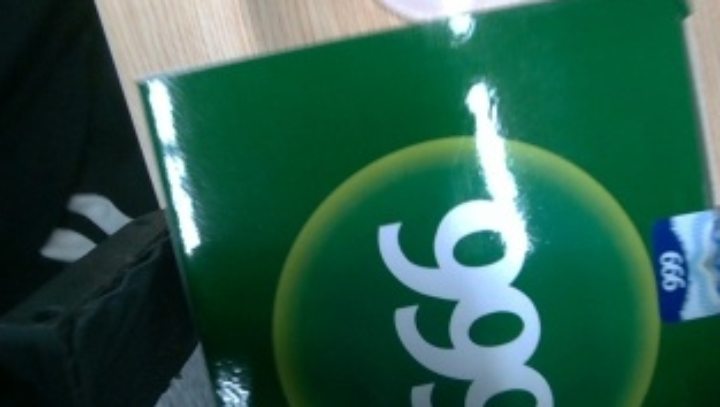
estimated depth of pixel (203,173) (m)	0.076
the green carton at (454,258) depth estimate (m)	0.074
range to pixel (541,118) (m)	0.070
pixel (192,125) depth (from camera) (m)	0.075
